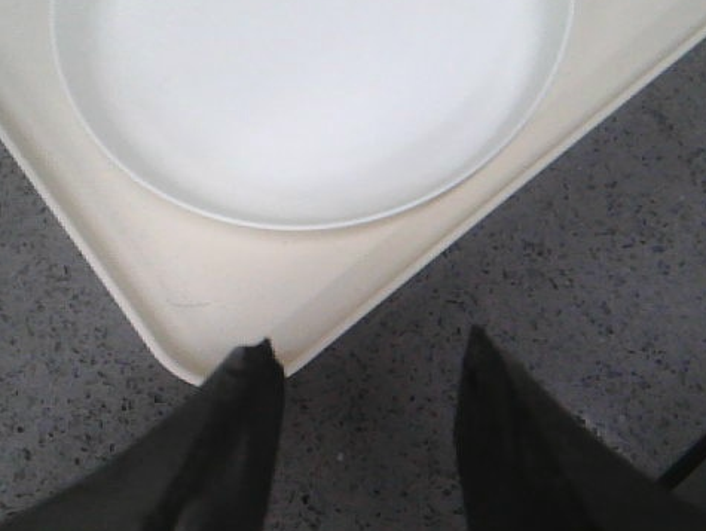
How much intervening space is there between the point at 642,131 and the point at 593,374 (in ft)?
0.283

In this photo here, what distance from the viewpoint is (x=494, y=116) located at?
25.0 cm

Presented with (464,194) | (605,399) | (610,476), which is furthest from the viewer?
(464,194)

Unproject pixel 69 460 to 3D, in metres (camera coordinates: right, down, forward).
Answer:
(-0.091, 0.062, 0.241)

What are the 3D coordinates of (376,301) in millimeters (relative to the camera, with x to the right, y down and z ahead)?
(8, 12, 241)

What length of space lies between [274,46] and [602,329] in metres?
0.154

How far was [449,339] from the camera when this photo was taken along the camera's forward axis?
0.780ft

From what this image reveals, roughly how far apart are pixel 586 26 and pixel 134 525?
9.64 inches

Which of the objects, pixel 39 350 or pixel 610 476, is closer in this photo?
pixel 610 476

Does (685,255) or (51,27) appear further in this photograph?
(51,27)

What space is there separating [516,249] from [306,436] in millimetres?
92

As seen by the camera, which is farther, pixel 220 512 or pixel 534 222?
pixel 534 222

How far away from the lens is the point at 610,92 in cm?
25.4

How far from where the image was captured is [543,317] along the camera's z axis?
0.237m

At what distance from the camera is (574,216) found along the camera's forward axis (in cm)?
24.4

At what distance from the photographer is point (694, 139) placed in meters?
0.247

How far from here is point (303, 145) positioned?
0.850 ft

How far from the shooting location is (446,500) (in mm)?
225

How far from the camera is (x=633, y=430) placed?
225 mm

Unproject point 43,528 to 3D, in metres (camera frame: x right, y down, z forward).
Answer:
(-0.029, 0.024, 0.071)

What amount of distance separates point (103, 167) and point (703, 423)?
8.59 inches

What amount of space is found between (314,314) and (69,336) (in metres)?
0.084

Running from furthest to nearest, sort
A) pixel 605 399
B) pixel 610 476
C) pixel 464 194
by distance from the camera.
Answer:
pixel 464 194
pixel 605 399
pixel 610 476
